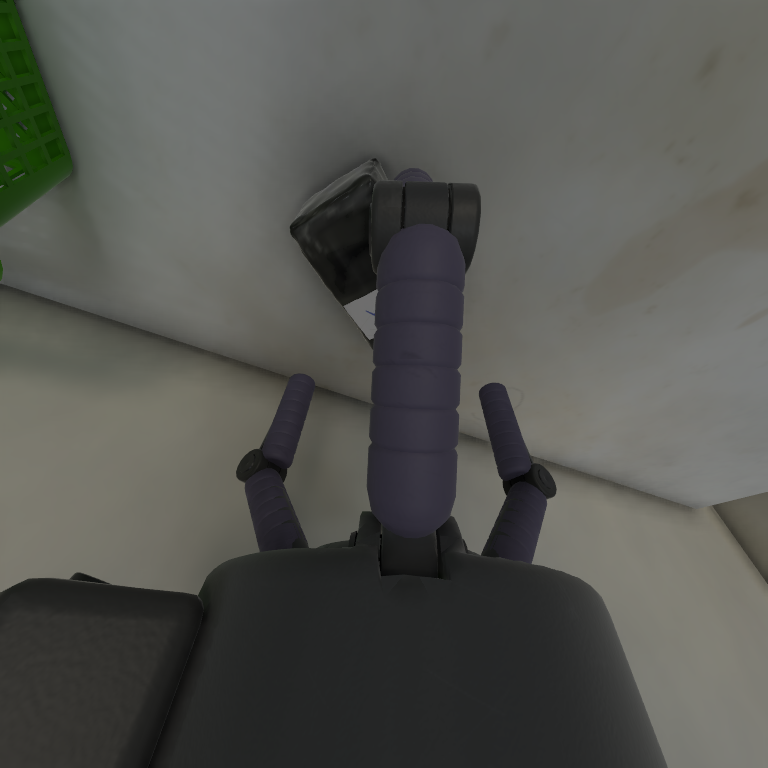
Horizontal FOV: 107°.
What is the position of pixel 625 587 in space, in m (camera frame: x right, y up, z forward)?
(0.269, -0.227, 0.315)

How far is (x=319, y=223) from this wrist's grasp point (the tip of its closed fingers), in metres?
0.069

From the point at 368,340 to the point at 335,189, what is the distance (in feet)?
0.275

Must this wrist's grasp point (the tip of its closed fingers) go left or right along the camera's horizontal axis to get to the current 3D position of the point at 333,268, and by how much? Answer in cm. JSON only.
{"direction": "left", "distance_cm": 3.4}

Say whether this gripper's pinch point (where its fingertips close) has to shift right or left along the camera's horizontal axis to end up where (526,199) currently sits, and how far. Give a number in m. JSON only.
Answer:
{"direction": "right", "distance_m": 0.074}

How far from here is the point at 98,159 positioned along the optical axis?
0.518 ft

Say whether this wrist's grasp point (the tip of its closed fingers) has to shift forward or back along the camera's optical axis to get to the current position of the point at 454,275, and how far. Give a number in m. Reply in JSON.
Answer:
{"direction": "back", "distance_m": 0.089}

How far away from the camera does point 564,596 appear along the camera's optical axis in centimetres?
3.9

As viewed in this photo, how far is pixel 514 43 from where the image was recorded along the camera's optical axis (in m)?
0.121

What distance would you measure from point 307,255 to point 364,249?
3.1 centimetres

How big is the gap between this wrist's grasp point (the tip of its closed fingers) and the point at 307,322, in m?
0.130

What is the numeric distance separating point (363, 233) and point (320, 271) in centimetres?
3.2

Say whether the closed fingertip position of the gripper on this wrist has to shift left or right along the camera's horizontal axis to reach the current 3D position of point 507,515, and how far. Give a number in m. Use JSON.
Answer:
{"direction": "right", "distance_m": 0.036}

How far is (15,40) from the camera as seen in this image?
4.72 inches

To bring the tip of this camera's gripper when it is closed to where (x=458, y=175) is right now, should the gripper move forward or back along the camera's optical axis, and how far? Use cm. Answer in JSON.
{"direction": "forward", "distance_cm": 2.6}

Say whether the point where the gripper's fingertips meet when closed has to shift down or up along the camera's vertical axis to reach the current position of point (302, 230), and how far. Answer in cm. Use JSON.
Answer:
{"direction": "up", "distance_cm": 5.6}

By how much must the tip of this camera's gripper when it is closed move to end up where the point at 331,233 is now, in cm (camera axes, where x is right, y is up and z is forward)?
(-3.3, 5.4, 0.8)

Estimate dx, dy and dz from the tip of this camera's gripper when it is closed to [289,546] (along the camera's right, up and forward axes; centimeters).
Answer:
(-3.6, -6.8, -4.4)

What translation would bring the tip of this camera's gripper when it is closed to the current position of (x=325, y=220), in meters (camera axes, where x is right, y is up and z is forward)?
(-0.035, 0.058, 0.005)

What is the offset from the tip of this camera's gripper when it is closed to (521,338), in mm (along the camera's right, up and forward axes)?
(107, 19, 106)
